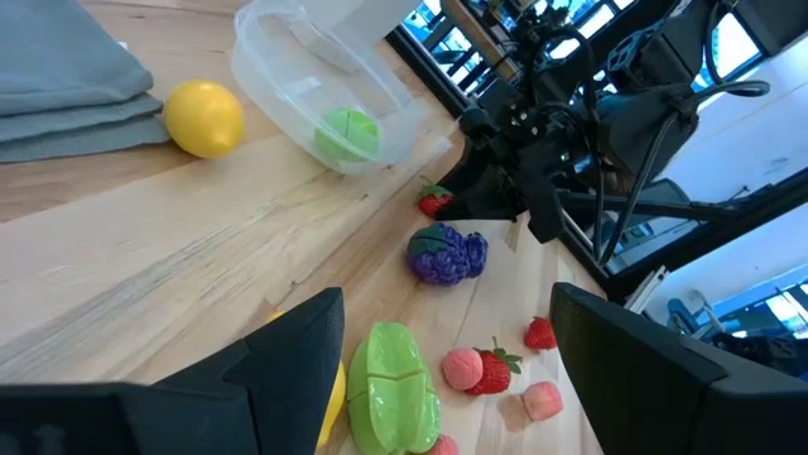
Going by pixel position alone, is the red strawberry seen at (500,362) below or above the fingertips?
The red strawberry seen at (500,362) appears below the fingertips in the photo.

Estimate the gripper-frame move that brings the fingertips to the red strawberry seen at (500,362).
6.0 centimetres right, 14.4 centimetres down and 16.3 centimetres forward to get there.

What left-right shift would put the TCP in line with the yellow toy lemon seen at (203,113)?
Probably 12.6 centimetres left.

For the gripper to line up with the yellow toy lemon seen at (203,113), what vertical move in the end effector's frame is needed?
About 4.0 centimetres up.

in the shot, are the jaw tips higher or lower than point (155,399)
The jaw tips are higher in the shot.

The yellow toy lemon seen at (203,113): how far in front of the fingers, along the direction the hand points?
Around 14.2 centimetres forward.

